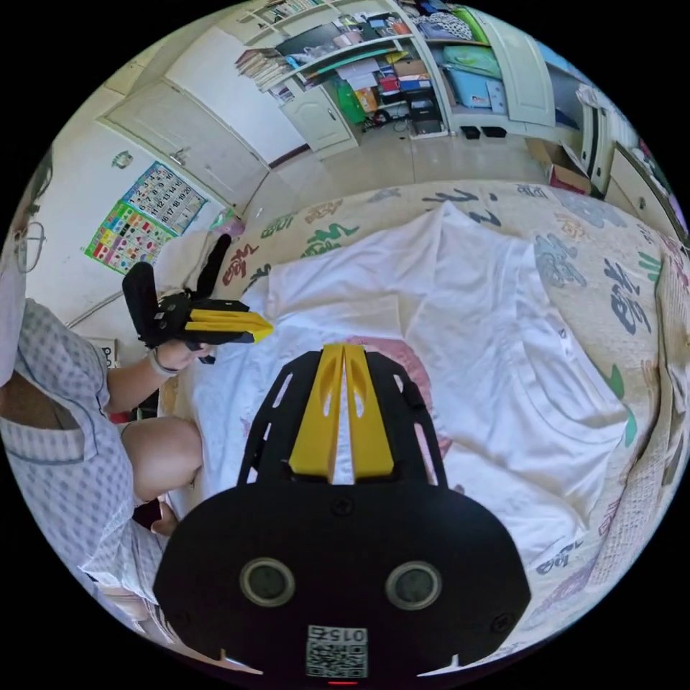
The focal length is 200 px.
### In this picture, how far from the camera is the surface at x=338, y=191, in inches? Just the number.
45.3

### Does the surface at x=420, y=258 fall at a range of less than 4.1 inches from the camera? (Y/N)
N.

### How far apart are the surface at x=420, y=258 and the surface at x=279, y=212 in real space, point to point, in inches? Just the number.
64.7

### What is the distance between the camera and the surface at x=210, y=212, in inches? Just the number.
53.8

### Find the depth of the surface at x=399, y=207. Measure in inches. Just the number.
11.2

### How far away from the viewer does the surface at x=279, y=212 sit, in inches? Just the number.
53.8

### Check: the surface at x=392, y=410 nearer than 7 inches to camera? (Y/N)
Y.

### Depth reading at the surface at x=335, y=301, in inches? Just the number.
10.6

